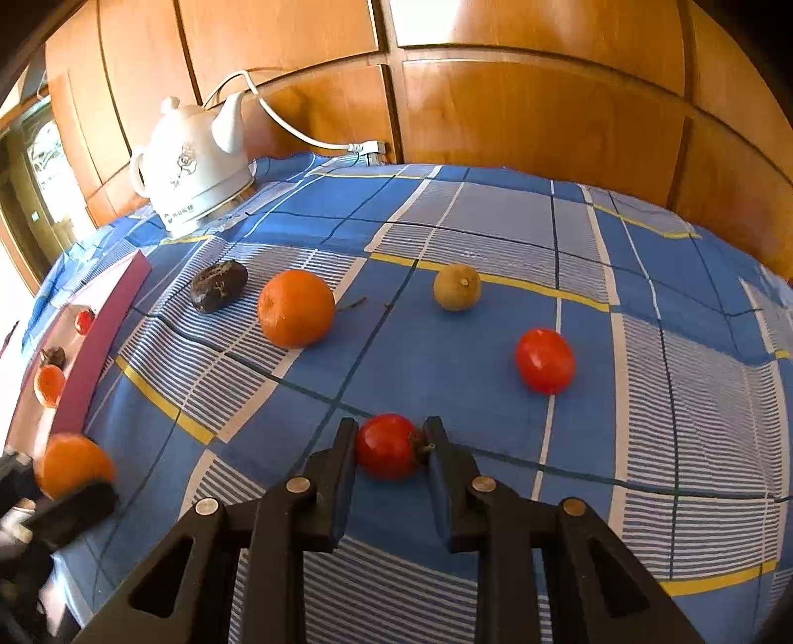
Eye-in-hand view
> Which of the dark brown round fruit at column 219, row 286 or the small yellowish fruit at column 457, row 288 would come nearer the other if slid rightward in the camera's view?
the dark brown round fruit
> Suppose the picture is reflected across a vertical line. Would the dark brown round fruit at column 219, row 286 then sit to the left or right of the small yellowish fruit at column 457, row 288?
right
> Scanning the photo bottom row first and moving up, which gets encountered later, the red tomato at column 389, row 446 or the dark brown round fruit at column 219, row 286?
the dark brown round fruit
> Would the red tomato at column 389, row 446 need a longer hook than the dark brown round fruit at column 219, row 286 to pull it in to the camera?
no
